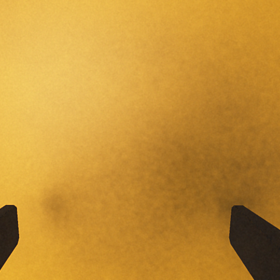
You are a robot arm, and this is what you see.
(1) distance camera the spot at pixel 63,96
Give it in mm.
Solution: Roughly 116mm from the viewpoint.
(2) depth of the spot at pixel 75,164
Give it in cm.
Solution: Close to 12.1cm.
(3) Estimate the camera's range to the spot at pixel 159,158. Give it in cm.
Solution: That's 12.3cm.
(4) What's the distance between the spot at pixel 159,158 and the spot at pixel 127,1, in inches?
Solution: I'd say 2.8in.
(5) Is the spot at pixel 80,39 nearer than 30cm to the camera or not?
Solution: yes
